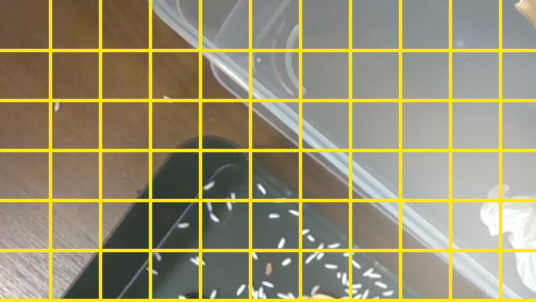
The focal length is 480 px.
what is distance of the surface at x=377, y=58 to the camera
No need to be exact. 11 in
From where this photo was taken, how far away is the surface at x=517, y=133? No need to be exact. 10 in
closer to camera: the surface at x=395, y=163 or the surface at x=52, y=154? the surface at x=395, y=163
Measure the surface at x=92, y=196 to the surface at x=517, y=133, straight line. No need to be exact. 10 in
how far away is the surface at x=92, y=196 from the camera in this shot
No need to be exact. 12 in
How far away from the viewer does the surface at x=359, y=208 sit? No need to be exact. 10 in
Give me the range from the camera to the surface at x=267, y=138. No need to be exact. 11 in
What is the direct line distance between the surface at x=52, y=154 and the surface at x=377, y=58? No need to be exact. 8 in
